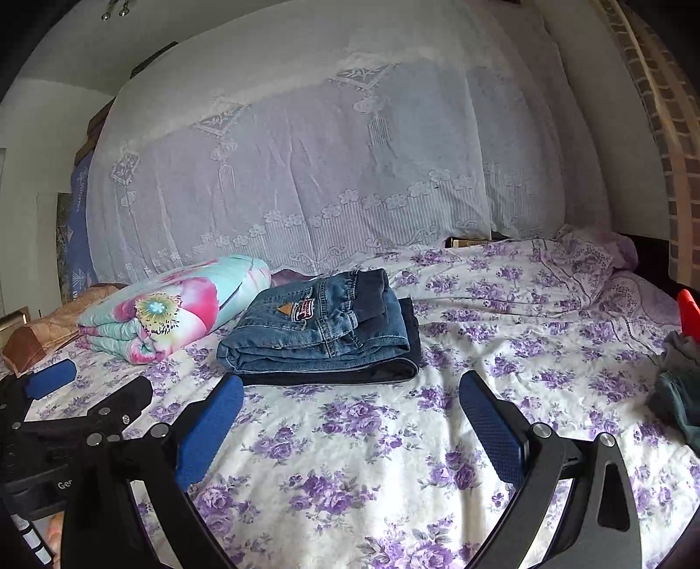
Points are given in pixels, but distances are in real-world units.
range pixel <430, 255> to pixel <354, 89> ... 49.9 centimeters
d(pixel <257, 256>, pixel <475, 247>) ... 57.8 centimeters
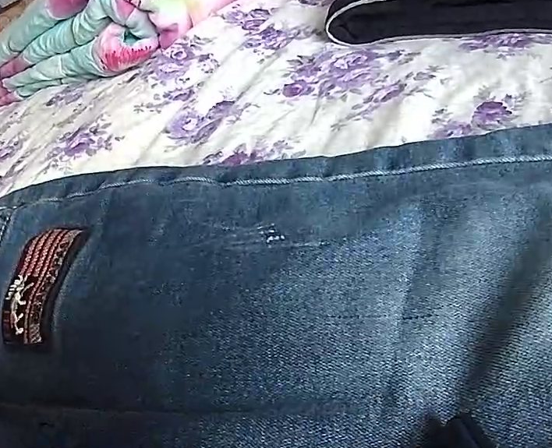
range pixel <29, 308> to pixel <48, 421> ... 5.9 centimeters
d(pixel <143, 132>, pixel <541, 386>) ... 26.6 centimeters
